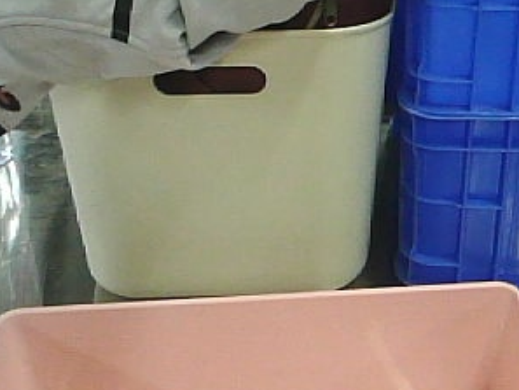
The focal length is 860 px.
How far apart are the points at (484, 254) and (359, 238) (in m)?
0.100
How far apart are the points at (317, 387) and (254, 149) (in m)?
0.172
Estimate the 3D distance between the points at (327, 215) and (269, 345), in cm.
13.1
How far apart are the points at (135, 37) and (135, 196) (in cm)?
18.4
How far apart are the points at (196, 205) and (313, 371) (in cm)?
16.0
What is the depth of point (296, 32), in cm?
58.1
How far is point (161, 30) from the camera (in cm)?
47.5
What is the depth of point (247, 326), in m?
0.536
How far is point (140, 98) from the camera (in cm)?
59.3
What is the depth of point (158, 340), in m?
0.535
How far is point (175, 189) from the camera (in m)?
0.631
